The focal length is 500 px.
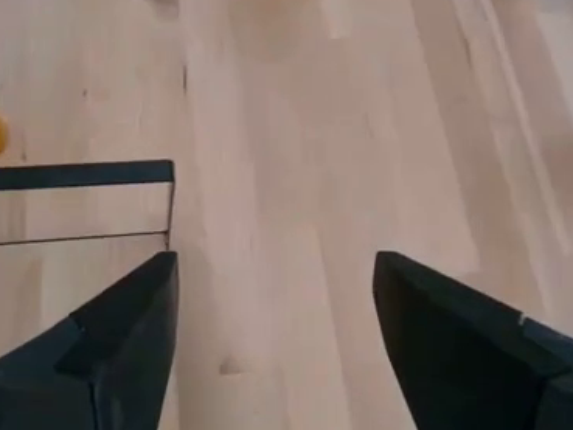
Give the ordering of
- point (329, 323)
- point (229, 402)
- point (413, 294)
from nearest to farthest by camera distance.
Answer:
1. point (413, 294)
2. point (229, 402)
3. point (329, 323)

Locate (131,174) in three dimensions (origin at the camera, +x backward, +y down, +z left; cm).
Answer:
(-22.5, -1.9, 7.2)

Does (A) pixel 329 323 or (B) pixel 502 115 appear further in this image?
(B) pixel 502 115

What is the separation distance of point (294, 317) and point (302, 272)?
37 millimetres

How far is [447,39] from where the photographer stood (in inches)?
20.70

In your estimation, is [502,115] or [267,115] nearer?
[267,115]

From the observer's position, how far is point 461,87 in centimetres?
51.3

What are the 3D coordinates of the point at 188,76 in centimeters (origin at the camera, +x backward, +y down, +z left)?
(-44.6, -12.7, 9.0)

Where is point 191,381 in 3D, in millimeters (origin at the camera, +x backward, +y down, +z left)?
(-375, 125, 72)

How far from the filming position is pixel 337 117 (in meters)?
0.470

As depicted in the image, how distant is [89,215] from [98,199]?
15mm

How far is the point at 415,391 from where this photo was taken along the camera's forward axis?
9.0 cm

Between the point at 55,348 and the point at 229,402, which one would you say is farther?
the point at 229,402

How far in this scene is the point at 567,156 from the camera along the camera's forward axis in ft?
1.700

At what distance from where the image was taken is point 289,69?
47.3 cm

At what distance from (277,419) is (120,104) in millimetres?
289

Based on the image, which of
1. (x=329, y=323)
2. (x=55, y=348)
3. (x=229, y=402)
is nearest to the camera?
(x=55, y=348)

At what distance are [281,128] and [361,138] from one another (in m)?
0.075

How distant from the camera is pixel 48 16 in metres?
0.430

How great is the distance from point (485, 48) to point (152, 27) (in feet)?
1.112

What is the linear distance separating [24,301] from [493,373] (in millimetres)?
323

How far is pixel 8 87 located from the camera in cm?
40.3

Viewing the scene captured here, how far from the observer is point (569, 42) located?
56.3cm
